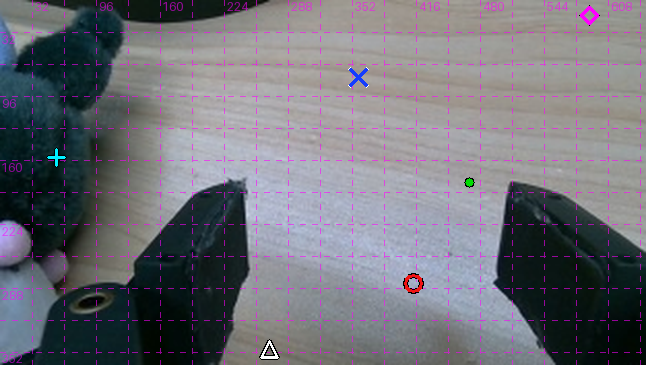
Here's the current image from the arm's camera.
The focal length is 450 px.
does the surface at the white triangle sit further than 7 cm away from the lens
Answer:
Yes.
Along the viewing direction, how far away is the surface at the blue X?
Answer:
17.1 cm.
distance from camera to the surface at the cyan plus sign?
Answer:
11.5 cm.
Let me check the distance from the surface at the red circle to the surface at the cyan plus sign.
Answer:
10.1 cm.
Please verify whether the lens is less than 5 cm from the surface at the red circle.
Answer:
No.
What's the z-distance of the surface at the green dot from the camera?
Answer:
14.5 cm.
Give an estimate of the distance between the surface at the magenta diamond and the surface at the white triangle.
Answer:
18.2 cm.
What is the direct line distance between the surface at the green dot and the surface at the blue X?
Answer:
5.9 cm.
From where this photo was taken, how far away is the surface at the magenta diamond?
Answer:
18.5 cm.
